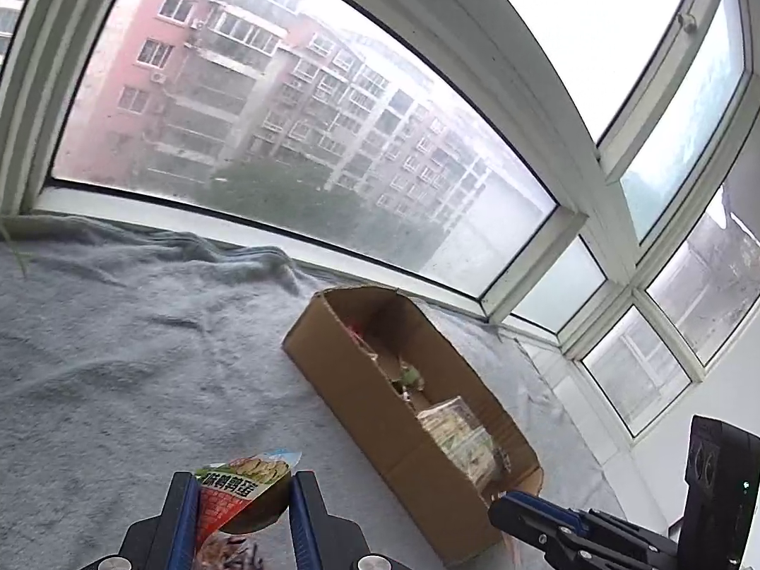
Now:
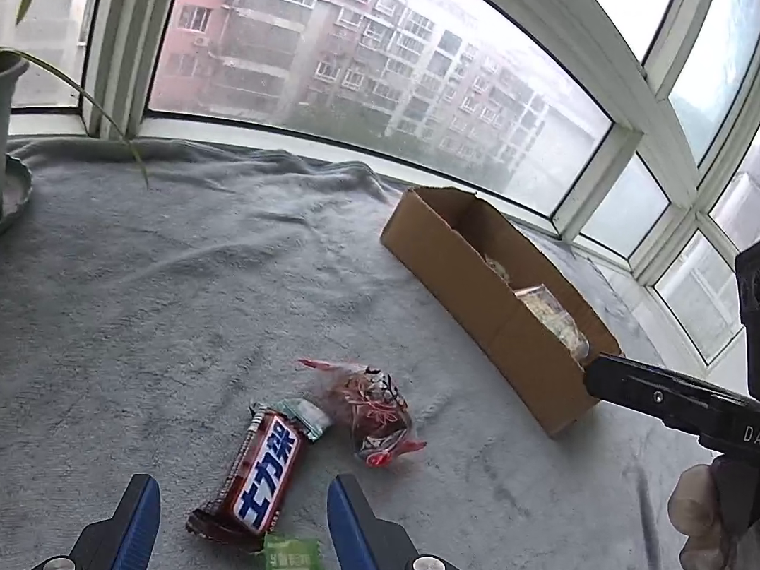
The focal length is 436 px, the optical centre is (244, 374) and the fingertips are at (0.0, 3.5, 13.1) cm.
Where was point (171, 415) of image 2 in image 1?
out of view
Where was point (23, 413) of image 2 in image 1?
out of view
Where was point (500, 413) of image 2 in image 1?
[391, 552]
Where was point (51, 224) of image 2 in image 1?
out of view
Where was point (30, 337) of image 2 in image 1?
out of view
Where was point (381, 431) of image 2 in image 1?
out of view
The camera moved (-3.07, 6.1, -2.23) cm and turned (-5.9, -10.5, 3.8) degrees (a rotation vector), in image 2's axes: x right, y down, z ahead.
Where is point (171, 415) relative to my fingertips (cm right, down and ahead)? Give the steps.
Same point in image 1: out of view, so can't triangulate
Estimated depth ≈ 21.3 cm
Right of the camera = (x − centre x) × depth / focal length = (171 − 244) × 21.3 / 436 = -3.6 cm
Down from the camera = (y − centre y) × depth / focal length = (415 − 374) × 21.3 / 436 = 2.0 cm
From the fingertips = (right, down, depth) − fingertips = (-3.6, 2.0, 21.3) − (0.0, 3.5, 13.1) = (-3.6, -1.5, 8.2) cm
Between the fingers? no
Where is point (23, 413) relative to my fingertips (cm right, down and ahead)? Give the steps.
Same point in image 1: out of view, so can't triangulate
Estimated depth ≈ 18.8 cm
Right of the camera ≈ -10.5 cm
Down from the camera ≈ 1.9 cm
From the fingertips = (right, down, depth) − fingertips = (-10.5, 1.9, 18.8) − (0.0, 3.5, 13.1) = (-10.5, -1.6, 5.7) cm
Between the fingers? no
